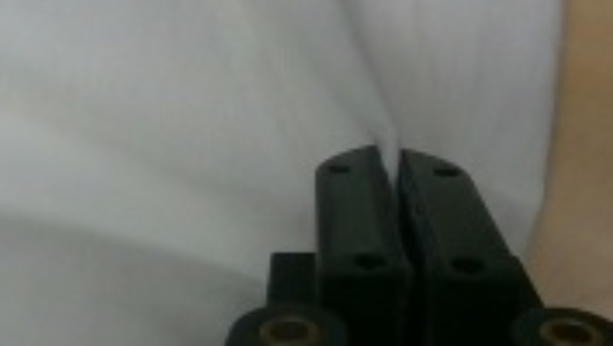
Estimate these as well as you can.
- deeper of the spot at (x=60, y=133) and the spot at (x=472, y=237): spot at (x=60, y=133)
- the spot at (x=216, y=160) depth estimate (cm): 10
- the spot at (x=216, y=126) z distance from camera (cm): 10
